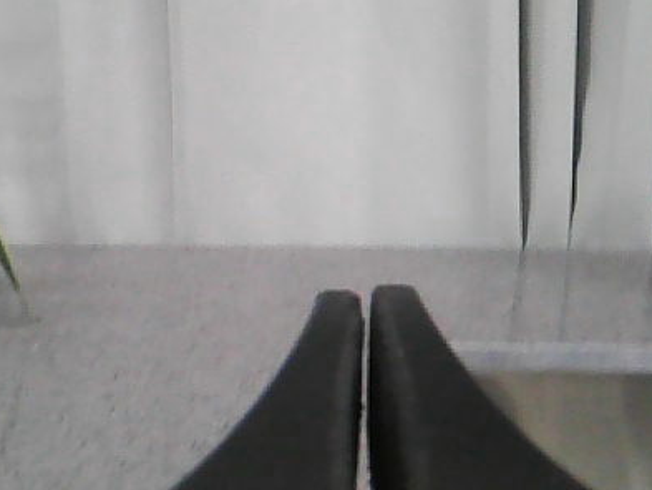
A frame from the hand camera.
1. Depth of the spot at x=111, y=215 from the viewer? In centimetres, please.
approximately 64.3 cm
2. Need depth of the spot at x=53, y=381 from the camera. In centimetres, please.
approximately 44.7 cm
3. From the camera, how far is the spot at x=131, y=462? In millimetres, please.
approximately 377 mm
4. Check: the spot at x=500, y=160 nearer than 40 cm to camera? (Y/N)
N
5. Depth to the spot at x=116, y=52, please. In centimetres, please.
approximately 60.5 cm
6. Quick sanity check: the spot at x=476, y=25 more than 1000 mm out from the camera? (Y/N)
N
